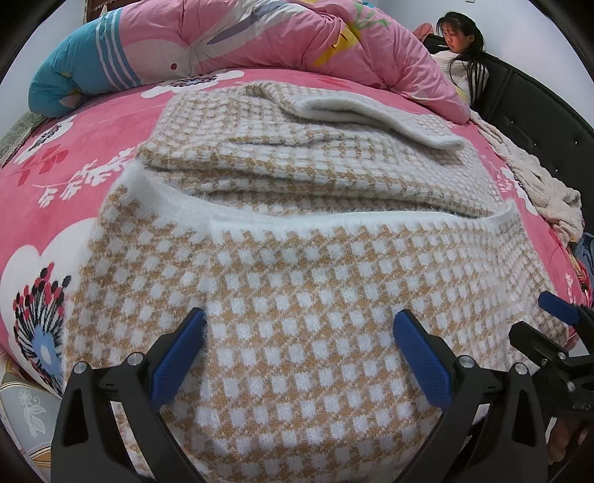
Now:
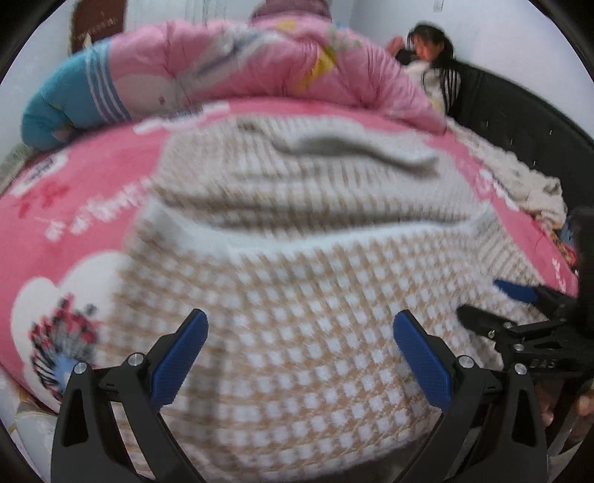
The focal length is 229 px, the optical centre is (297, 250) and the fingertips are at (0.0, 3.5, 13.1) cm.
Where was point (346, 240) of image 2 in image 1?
[350, 222]
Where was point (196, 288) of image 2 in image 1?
[171, 266]
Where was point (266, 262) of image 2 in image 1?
[251, 241]
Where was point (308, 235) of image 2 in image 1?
[308, 213]
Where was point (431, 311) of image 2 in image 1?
[441, 319]
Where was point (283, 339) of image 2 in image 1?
[260, 335]
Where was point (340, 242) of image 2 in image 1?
[343, 224]
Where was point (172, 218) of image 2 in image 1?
[151, 184]
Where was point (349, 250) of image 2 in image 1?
[353, 234]
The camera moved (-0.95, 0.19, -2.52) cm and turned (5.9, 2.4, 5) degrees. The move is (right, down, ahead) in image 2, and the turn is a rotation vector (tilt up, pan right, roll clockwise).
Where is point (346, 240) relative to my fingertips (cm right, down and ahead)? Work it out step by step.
In image 1: (350, 222)
Lens distortion: small
With the camera's turn undone = (350, 222) rotated by (-5.9, -2.4, -5) degrees = (338, 242)
Shift in x = 338 - 346 = -8 px, too small to triangulate
Depth by eye ≈ 15.7 cm
Right of the camera = (x - centre x) * depth / focal length = (346 - 297) * 15.7 / 229 = 3.4 cm
Down from the camera = (y - centre y) * depth / focal length = (240 - 250) * 15.7 / 229 = -0.7 cm
From the fingertips = (right, down, depth) - fingertips = (3.4, -0.7, 15.7) - (0.0, 3.5, 13.1) = (3.4, -4.2, 2.6) cm
If I closed now, would that point be between the fingertips? no
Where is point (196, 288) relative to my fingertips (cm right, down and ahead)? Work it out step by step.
In image 1: (171, 266)
Lens distortion: too large to triangulate
Depth by eye ≈ 13.2 cm
Right of the camera ≈ -6.3 cm
Down from the camera ≈ 2.4 cm
From the fingertips = (right, down, depth) - fingertips = (-6.3, 2.4, 13.2) - (0.0, 3.5, 13.1) = (-6.3, -1.1, 0.1) cm
If I closed now, would that point be between the fingertips? no
